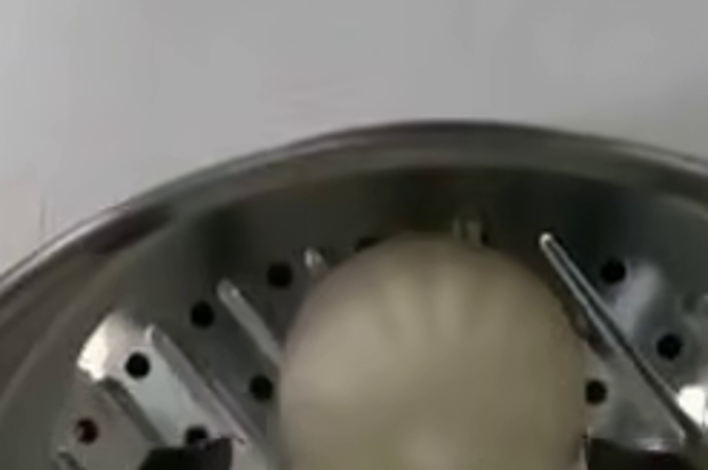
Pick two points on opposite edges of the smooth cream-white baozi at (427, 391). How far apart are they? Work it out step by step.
Actual span ≈ 7.6 cm
Opposite edges: (276, 391), (583, 391)
Span in the image = 583 − 276 = 307 px
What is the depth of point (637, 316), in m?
0.247
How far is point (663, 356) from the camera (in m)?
0.249
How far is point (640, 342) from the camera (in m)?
0.248
